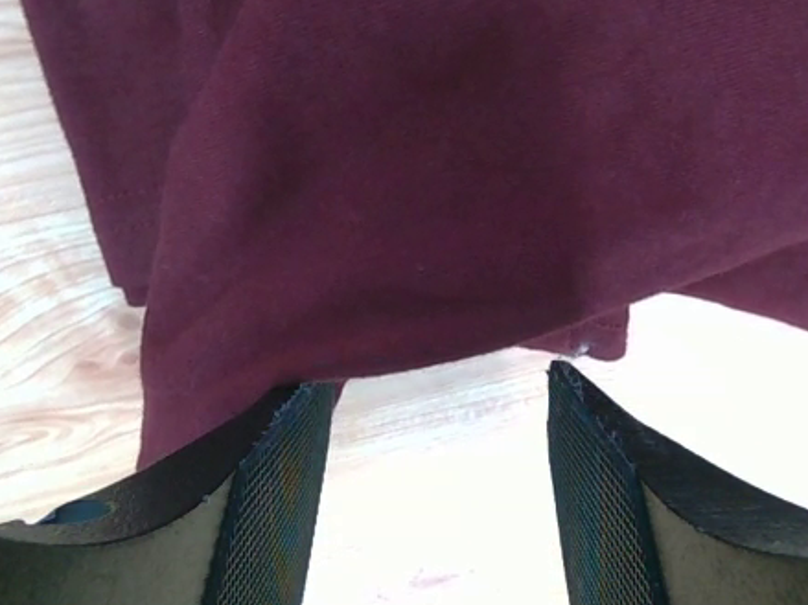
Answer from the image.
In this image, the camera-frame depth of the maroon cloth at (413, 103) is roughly 13.9 cm.
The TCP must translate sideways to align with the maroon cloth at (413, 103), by 0.5 cm left.
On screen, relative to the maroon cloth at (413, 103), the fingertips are lower.
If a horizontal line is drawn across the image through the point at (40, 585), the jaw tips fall above it.
